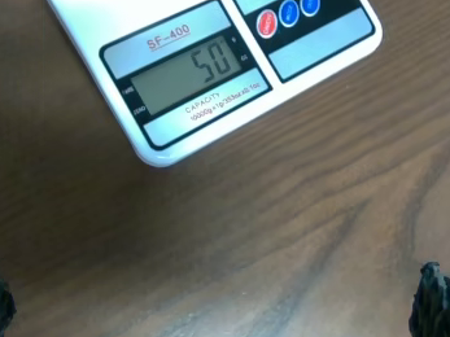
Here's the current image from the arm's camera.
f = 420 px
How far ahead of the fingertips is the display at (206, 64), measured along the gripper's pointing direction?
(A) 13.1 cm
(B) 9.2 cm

A

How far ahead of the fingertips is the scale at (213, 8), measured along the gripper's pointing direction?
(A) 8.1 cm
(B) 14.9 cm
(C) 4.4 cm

B

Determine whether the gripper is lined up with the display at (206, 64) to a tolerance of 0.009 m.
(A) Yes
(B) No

B

